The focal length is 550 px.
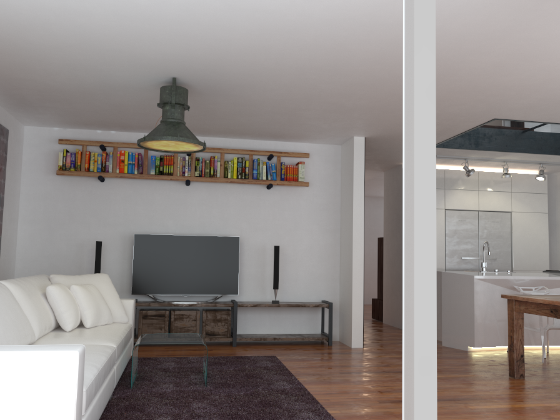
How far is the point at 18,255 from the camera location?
253 inches

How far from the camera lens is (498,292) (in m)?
6.46

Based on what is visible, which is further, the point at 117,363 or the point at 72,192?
the point at 72,192

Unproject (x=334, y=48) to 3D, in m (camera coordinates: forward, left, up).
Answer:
(3.90, -0.39, 1.14)

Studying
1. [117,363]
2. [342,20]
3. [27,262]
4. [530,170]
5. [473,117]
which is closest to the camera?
[342,20]

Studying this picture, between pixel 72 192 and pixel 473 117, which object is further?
pixel 72 192

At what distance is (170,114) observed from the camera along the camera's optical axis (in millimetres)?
4626

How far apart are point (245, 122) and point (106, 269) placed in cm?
241

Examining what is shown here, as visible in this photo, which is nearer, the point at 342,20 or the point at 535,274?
the point at 342,20

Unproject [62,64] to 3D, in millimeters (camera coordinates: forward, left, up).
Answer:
(4374, 1703, 1145)

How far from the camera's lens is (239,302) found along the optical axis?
6614 millimetres

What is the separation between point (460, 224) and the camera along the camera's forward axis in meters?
8.47

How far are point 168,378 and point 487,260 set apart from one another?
5708mm

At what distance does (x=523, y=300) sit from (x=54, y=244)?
16.6ft

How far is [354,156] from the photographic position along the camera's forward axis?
6.66 m

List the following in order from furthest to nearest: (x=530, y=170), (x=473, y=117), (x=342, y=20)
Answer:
(x=530, y=170)
(x=473, y=117)
(x=342, y=20)

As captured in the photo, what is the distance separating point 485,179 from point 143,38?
636 cm

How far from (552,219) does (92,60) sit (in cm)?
769

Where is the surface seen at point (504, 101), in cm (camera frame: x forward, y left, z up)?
(507, -207, 100)

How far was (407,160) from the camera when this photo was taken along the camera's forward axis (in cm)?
208

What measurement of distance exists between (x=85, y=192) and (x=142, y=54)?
2963 millimetres

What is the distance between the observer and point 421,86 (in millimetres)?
2050

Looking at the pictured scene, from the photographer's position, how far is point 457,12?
3286 mm
